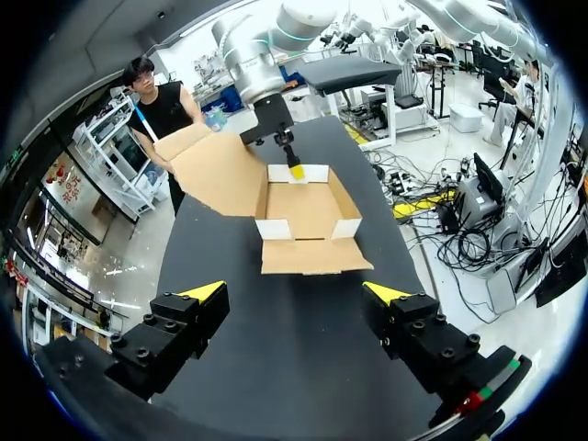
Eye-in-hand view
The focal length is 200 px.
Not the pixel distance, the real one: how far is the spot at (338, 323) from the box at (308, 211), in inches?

8.1

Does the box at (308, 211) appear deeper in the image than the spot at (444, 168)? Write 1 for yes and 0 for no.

0

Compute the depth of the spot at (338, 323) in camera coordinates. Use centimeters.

28.3

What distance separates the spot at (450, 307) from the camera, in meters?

0.655

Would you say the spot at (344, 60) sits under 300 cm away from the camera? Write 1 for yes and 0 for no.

1

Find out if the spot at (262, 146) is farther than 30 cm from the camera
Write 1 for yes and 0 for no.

1

